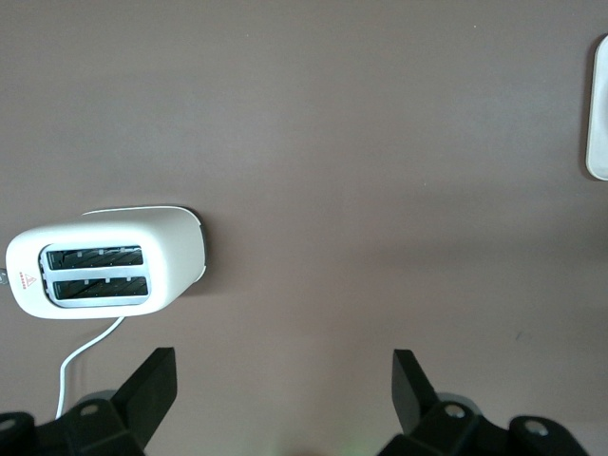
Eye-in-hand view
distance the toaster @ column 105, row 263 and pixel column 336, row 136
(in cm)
Approximately 38.5 centimetres
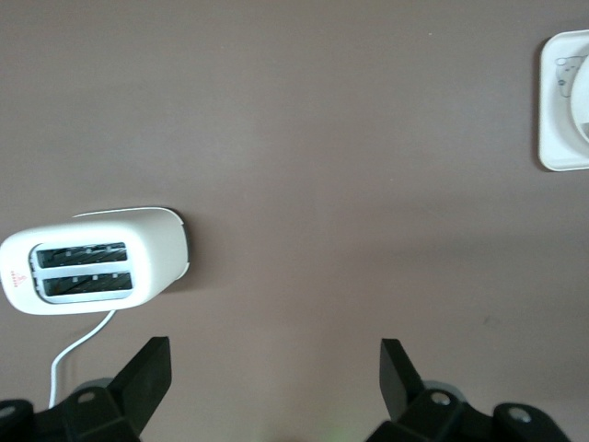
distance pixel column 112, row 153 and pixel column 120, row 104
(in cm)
Approximately 8.5 centimetres
